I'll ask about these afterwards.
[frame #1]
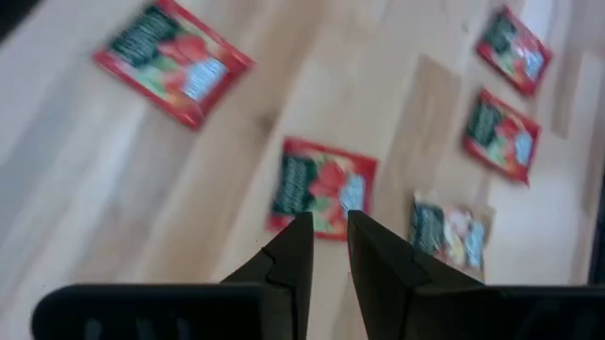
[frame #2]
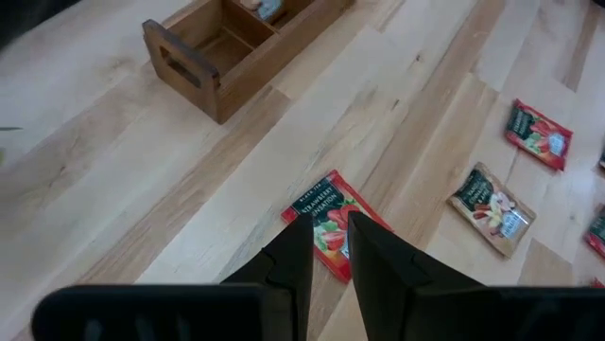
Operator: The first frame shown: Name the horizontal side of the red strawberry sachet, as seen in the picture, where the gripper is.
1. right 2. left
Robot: 1
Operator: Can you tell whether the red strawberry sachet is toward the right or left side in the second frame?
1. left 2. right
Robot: 2
